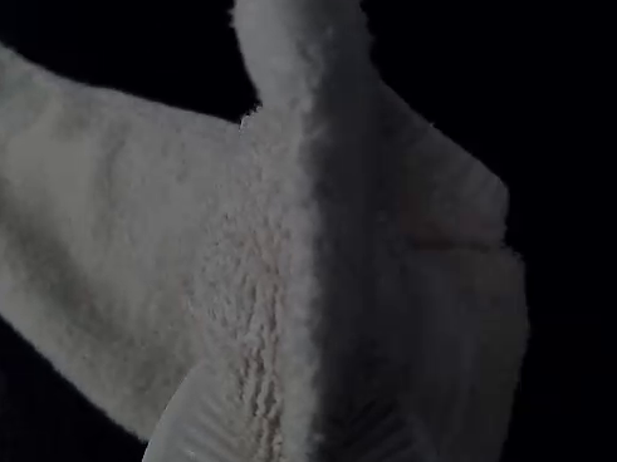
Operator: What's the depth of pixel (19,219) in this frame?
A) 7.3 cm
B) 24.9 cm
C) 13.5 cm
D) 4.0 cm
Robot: B
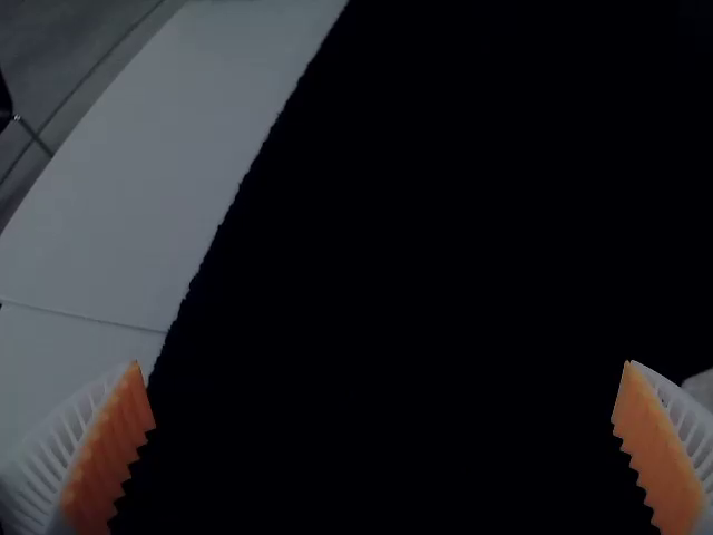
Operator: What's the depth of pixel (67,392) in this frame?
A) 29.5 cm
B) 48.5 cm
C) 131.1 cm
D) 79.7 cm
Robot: A
